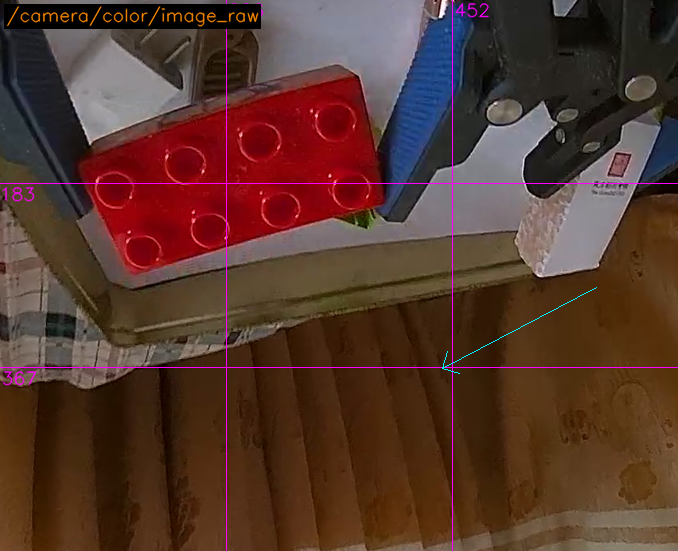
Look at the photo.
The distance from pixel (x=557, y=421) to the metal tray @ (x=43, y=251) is 41.3 inches.
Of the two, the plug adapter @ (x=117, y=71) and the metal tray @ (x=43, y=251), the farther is the metal tray.
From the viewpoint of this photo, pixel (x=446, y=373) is 46.4 inches away.
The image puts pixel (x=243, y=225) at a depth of 4.4 inches.
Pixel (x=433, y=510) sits 34.1 inches from the camera.
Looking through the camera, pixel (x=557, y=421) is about 38.9 inches away.
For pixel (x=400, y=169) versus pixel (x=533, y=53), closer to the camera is pixel (x=533, y=53).
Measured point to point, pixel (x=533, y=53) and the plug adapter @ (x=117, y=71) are 5.8 inches apart.
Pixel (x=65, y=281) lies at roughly 8.2 inches from the camera.
